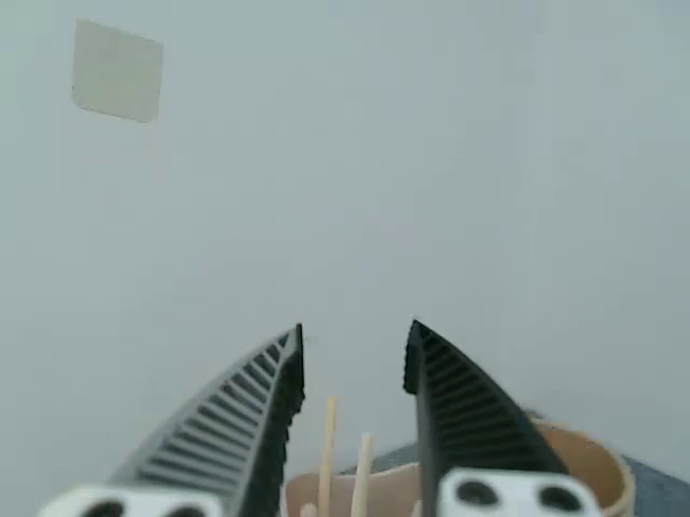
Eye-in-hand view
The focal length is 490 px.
1. How much distance separates the camera from point (43, 280)?
a. 0.33 m
b. 0.66 m
c. 0.16 m
d. 1.33 m
a
2. I want to know how far point (548, 285) is from the camera.
a. 1.21 m
b. 0.34 m
c. 0.18 m
d. 0.64 m
d
3. Estimate the camera's range to point (98, 269).
a. 0.35 m
b. 0.13 m
c. 0.22 m
a
